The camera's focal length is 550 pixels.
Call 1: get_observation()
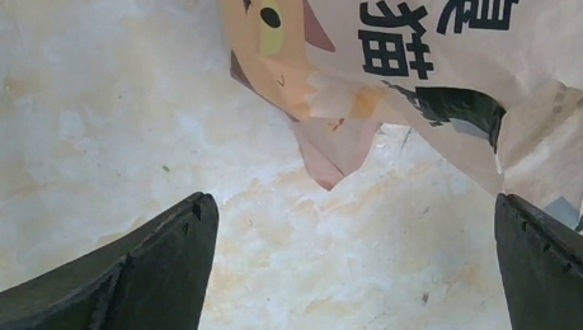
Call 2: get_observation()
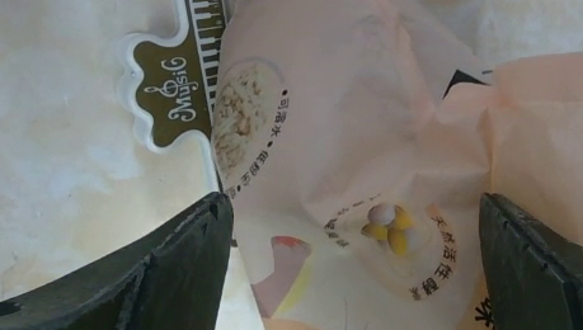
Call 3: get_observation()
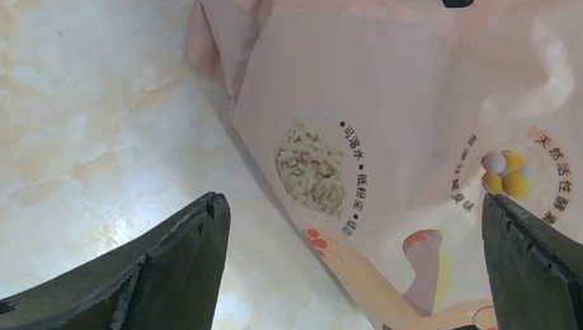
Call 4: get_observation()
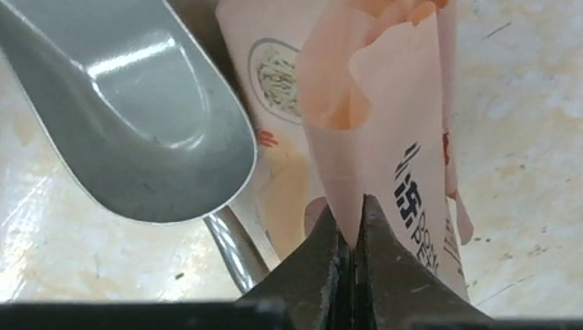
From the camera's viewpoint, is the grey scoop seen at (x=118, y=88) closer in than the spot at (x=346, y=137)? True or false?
False.
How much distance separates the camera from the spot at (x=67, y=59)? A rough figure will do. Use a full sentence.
The spot at (x=67, y=59) lies at roughly 25 cm from the camera.
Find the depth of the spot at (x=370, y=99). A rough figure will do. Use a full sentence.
In this image, the depth of the spot at (x=370, y=99) is roughly 13 cm.
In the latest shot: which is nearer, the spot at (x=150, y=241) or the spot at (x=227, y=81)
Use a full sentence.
Comparing the spot at (x=150, y=241) and the spot at (x=227, y=81), the smaller distance from the camera belongs to the spot at (x=227, y=81).
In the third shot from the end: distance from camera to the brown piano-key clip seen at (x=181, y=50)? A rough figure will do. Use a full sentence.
From where the picture was taken, the brown piano-key clip seen at (x=181, y=50) is about 22 cm away.
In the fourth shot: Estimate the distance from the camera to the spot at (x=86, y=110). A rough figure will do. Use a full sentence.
Measured from the camera, the spot at (x=86, y=110) is 26 cm away.
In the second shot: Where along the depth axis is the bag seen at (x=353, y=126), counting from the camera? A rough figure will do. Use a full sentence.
The range from the camera to the bag seen at (x=353, y=126) is 14 cm.
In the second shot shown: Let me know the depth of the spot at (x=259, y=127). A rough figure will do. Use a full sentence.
In camera coordinates, the spot at (x=259, y=127) has a depth of 15 cm.
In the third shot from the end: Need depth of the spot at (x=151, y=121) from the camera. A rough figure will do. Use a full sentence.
As far as I can tell, the spot at (x=151, y=121) is 22 cm from the camera.
